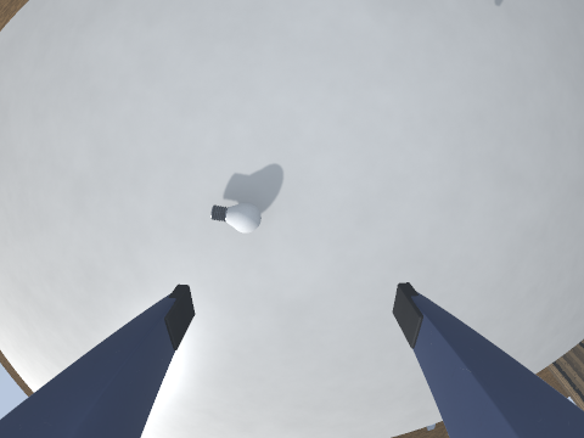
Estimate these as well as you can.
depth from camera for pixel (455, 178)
Approximately 23.7 centimeters.
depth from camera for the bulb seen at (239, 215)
Approximately 22.4 centimeters.
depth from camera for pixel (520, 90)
Approximately 20.3 centimeters.
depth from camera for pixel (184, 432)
Approximately 39.6 centimeters.
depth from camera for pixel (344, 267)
Approximately 26.8 centimeters.
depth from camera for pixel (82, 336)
Approximately 31.6 centimeters.
